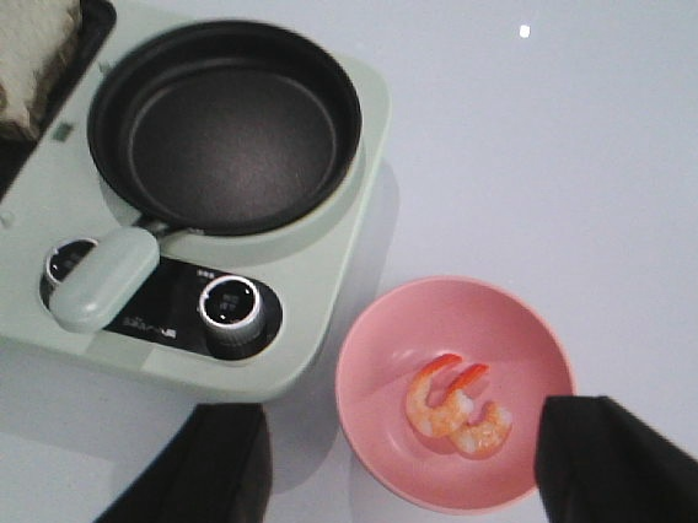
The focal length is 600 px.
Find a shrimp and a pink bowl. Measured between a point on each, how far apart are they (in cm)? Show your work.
Shrimp: pixel (476, 441), depth ≈ 35.8 cm
Pink bowl: pixel (427, 318), depth ≈ 37.0 cm
Difference across the image ≈ 7.7 cm
Depth difference = 37.0 − 35.8 = 1.2 cm
Straight-line distance = √(difference across the image² + depth difference²) = √(7.7² + 1.2²) = 7.8 cm
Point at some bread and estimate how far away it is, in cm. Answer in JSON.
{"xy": [39, 30], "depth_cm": 40.7}
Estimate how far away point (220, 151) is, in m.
0.396
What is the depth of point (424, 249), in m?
0.439
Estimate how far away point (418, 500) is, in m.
0.301
